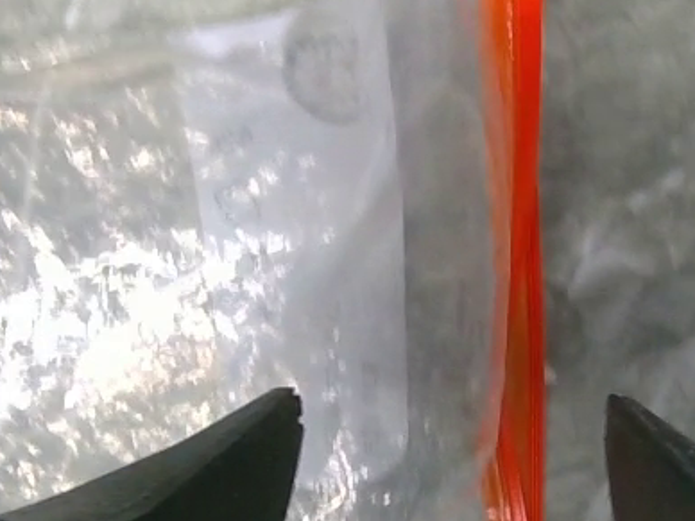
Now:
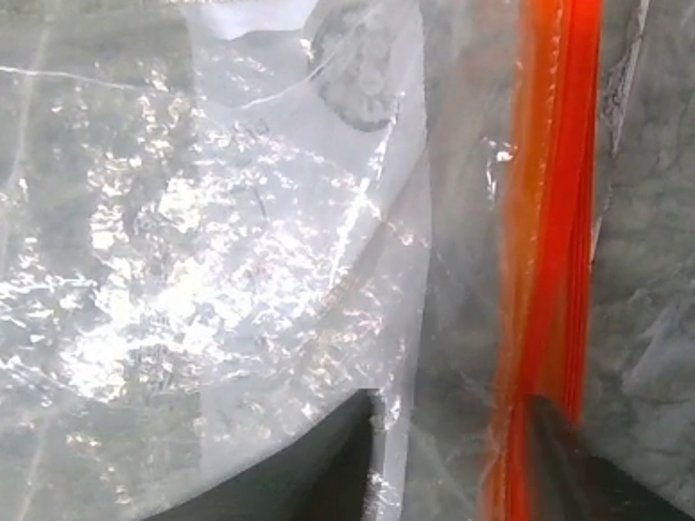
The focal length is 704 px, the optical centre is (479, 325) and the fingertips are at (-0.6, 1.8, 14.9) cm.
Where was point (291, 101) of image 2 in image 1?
[269, 108]
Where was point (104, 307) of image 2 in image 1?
[123, 306]
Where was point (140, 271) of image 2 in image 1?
[152, 270]
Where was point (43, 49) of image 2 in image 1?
[46, 89]
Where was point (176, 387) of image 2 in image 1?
[197, 369]
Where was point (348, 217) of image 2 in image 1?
[332, 203]
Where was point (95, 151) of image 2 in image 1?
[98, 173]
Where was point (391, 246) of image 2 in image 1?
[370, 221]
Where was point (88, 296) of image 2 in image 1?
[108, 298]
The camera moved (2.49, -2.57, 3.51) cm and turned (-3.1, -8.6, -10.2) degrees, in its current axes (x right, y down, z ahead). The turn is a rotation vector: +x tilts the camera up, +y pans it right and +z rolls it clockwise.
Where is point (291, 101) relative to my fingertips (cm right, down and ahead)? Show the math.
Same point in image 1: (269, 108)
Lens distortion: small
With the camera's turn undone = (269, 108) rotated by (3.1, 8.6, 10.2) degrees = (421, 48)
Parallax in x = 421 − 291 = 130 px
Pixels from centre = 421 − 479 = -58 px
Depth = (focal length × move right − pixels from centre × move ahead) ÷ parallax = (704 × 2.49 − (-58) × 3.51) ÷ 130 = (1752.96 − (-203.58)) ÷ 130 = 1956.54 ÷ 130 = 15.1 cm
Right of the camera = (x − centre x) × depth ÷ focal length = (291 − 479) × 15.1 ÷ 704 = -4.0 cm
Down from the camera = (y − centre y) × depth ÷ focal length = (101 − 325) × 15.1 ÷ 704 = -4.8 cm
From the fingertips = (right, down, depth) − fingertips = (-4.0, -4.8, 15.1) − (-0.6, 1.8, 14.9) = (-3.4, -6.6, 0.2) cm
Would the fingertips close on that exact spot? no
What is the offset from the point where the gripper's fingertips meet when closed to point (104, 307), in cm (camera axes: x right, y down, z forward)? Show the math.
Same point in image 1: (123, 306)
Lens distortion: small
With the camera's turn undone = (123, 306) rotated by (3.1, 8.6, 10.2) degrees = (257, 220)
Parallax in x = 257 − 104 = 153 px
Pixels from centre = 257 − 479 = -222 px
Depth = (focal length × move right − pixels from centre × move ahead) ÷ parallax = (704 × 2.49 − (-222) × 3.51) ÷ 153 = (1752.96 − (-779.22)) ÷ 153 = 2532.18 ÷ 153 = 16.6 cm
Right of the camera = (x − centre x) × depth ÷ focal length = (104 − 479) × 16.6 ÷ 704 = -8.8 cm
Down from the camera = (y − centre y) × depth ÷ focal length = (307 − 325) × 16.6 ÷ 704 = -0.4 cm
From the fingertips = (right, down, depth) − fingertips = (-8.8, -0.4, 16.6) − (-0.6, 1.8, 14.9) = (-8.2, -2.2, 1.7) cm
Would the fingertips close on that exact spot? no
